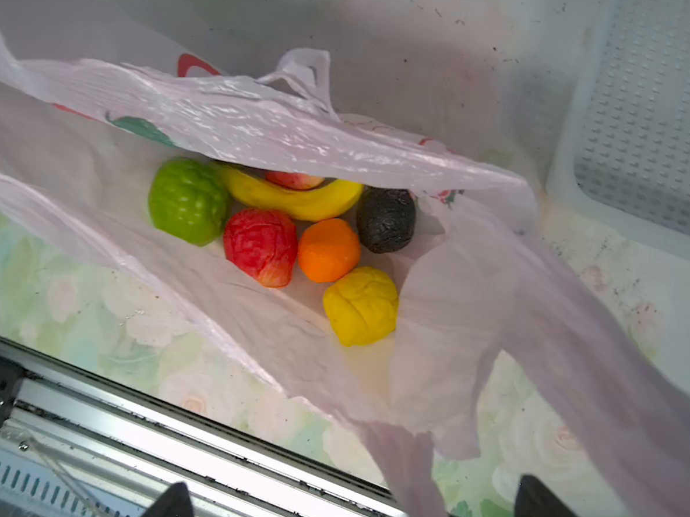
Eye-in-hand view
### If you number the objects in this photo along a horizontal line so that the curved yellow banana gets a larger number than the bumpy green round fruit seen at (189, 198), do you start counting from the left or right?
left

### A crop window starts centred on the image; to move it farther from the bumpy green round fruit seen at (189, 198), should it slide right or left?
right

